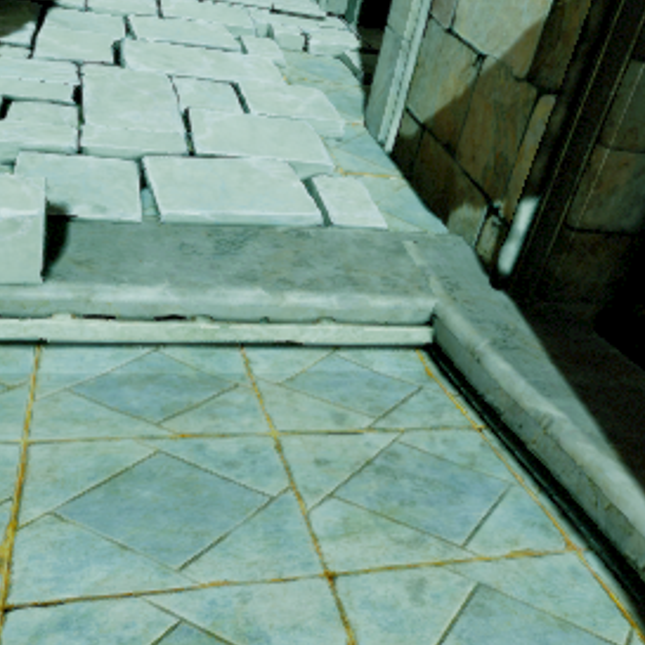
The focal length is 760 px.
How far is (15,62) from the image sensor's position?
16.9ft

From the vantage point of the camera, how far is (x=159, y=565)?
2.32m

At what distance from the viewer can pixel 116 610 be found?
84.6 inches

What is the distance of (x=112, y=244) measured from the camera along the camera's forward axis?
361 centimetres

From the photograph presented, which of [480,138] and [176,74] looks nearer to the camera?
[480,138]

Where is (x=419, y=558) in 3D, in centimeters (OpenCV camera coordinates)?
(32, 77, 250)

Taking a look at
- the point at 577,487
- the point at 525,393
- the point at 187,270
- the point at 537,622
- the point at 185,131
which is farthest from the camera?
the point at 185,131

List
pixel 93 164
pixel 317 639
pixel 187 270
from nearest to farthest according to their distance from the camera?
1. pixel 317 639
2. pixel 187 270
3. pixel 93 164

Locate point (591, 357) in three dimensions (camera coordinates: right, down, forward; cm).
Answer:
(124, 16, 343)

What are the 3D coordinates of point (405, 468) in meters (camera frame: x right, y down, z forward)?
(0.33, 0.57, 2.97)

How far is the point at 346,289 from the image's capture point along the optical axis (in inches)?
145

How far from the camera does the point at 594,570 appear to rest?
8.46 ft

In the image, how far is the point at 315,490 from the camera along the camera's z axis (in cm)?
276

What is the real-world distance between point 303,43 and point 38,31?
248 centimetres

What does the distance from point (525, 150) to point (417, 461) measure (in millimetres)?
1773

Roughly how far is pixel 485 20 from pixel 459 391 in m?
2.16

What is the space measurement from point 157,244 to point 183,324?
1.78 feet

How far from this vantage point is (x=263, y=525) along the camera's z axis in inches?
100

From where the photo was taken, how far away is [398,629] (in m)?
2.23

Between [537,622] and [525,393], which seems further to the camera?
[525,393]

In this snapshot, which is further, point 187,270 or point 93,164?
point 93,164

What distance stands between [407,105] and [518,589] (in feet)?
12.1

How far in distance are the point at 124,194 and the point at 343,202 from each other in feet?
4.14
